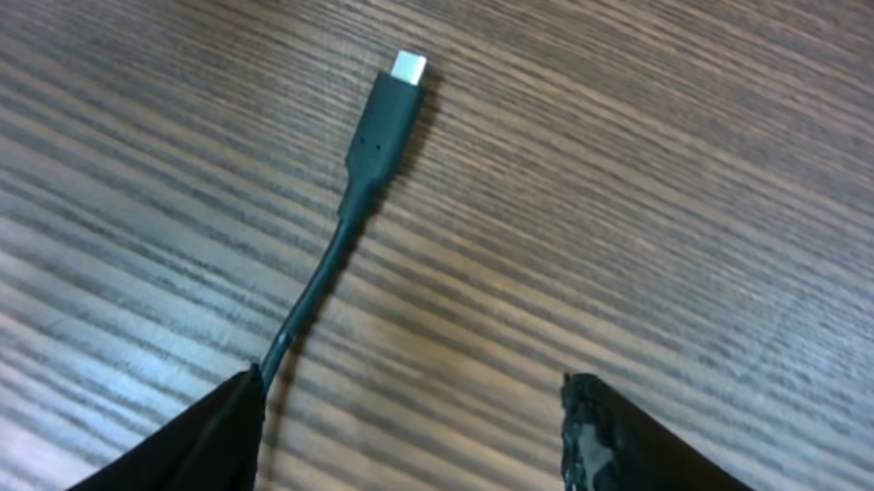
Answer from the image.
What tool-frame translation puts the tip on the connector seen at (388, 115) in cm? A rough figure will do. Answer in JSON. Positive means right and down and forward. Answer: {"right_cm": -1, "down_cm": -4, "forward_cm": 4}
